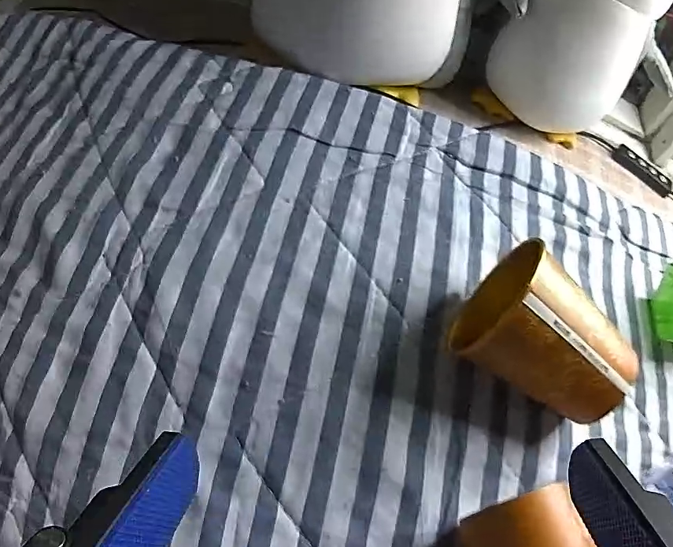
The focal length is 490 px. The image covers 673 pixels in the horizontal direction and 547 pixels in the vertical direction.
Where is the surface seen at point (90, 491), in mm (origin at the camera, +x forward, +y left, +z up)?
(189, 117, -98)

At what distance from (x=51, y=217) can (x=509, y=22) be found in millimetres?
357

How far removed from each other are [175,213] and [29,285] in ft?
0.318

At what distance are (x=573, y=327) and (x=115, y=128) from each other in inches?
11.96

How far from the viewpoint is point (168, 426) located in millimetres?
214

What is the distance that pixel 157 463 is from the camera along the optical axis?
0.097 meters

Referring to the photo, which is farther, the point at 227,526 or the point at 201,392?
the point at 201,392

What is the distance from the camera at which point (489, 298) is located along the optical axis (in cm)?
26.2

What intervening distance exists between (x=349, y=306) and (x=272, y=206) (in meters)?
0.078

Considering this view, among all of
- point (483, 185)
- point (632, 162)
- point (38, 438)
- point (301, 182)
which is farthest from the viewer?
point (632, 162)

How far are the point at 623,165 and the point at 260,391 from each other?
400mm

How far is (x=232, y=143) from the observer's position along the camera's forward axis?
0.999 ft

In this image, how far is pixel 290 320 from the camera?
0.833 ft

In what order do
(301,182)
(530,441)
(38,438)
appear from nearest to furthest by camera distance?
(38,438) → (530,441) → (301,182)

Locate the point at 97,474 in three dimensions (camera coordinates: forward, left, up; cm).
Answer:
(19.3, 11.4, -9.1)

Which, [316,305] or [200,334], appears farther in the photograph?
[316,305]

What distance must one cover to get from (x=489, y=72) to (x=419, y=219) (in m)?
0.173

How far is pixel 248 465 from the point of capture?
212 mm

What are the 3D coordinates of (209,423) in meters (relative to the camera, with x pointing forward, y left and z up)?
(0.219, 0.062, -0.070)

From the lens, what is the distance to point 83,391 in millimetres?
212

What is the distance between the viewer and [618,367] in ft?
0.694

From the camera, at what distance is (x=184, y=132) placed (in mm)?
303

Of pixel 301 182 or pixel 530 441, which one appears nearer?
pixel 530 441
